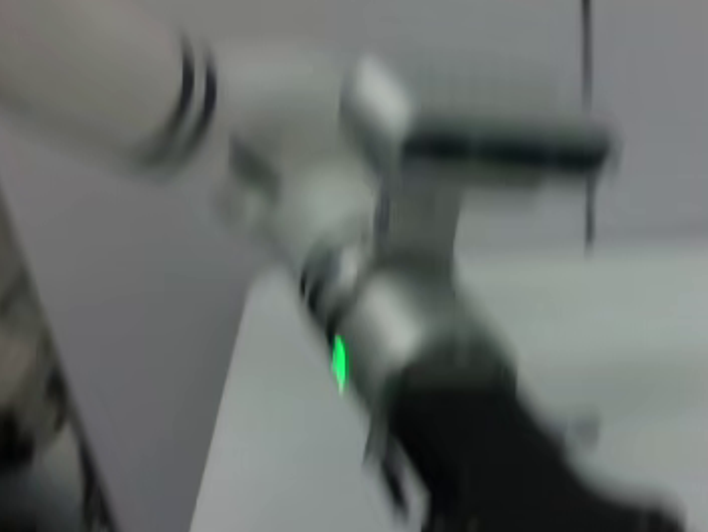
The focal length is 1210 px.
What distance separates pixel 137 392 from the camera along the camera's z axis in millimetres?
918

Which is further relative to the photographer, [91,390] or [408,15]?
[91,390]

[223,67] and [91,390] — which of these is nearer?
[223,67]

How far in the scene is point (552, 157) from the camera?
0.408 metres

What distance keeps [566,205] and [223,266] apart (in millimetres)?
240

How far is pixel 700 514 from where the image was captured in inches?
22.72

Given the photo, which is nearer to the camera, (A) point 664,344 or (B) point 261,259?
(A) point 664,344

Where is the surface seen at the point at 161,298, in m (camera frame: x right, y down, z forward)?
(-0.136, 0.023, 0.872)

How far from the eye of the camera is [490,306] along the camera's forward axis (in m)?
0.776

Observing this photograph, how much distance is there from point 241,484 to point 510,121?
31.0cm

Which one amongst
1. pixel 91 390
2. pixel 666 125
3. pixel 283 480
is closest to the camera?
pixel 283 480

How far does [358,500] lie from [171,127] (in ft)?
0.774

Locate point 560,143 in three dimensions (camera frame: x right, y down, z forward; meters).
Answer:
(0.069, -0.041, 0.407)

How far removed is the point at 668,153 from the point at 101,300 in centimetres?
40.5

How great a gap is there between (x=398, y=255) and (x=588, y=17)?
337mm

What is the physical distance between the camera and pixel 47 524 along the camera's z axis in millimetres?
1655

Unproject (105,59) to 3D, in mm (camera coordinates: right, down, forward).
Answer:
(-90, -75, 456)

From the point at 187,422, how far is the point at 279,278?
0.533 feet

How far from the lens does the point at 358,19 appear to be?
0.744 meters

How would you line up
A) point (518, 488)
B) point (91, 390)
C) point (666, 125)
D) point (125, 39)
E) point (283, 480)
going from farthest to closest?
point (91, 390), point (666, 125), point (283, 480), point (125, 39), point (518, 488)

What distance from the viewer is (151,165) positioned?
493 millimetres

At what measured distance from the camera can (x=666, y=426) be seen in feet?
2.110

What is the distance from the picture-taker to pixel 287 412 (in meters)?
0.698
